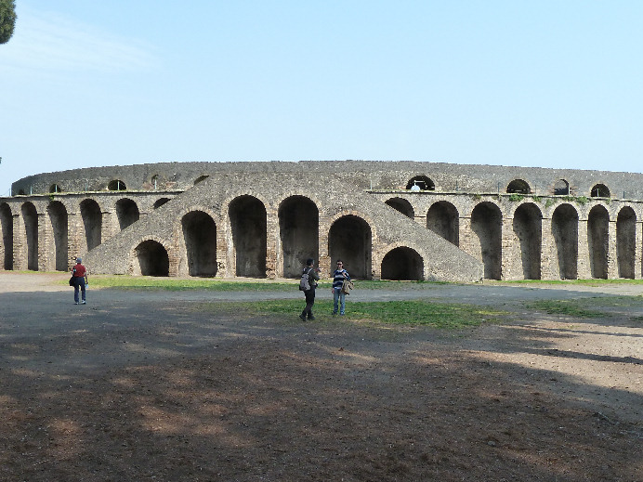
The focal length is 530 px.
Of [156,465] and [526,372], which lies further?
[526,372]

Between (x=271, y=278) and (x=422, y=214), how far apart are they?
915 cm

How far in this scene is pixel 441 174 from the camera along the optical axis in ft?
102

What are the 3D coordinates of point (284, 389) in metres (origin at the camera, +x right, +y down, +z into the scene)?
(-0.39, 1.58, 5.70)

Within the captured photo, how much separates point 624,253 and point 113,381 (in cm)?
3426

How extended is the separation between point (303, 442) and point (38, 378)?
135 inches

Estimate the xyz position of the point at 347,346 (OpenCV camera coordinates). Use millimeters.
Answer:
(385, 1593, 8035)

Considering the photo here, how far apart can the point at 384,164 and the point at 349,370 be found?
82.9ft

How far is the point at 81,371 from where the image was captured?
628 cm

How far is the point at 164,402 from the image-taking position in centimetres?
517

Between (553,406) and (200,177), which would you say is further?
(200,177)

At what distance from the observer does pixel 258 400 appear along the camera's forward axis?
5.29 metres

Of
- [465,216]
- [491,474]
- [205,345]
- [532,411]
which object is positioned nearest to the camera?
[491,474]

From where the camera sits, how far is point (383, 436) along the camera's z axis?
14.2 feet

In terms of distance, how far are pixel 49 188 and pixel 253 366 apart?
3509 centimetres

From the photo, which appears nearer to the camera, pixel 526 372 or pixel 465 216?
pixel 526 372

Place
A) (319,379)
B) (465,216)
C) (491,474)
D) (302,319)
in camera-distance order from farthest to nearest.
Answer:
(465,216), (302,319), (319,379), (491,474)

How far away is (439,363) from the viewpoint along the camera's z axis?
6.92 m

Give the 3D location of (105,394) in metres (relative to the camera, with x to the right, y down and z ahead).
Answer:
(-2.16, 1.53, 5.37)

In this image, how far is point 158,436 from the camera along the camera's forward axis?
4304 millimetres

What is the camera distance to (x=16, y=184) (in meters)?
40.7

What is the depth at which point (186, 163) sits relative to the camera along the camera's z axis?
107 ft

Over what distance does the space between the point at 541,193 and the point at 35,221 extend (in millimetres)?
31620
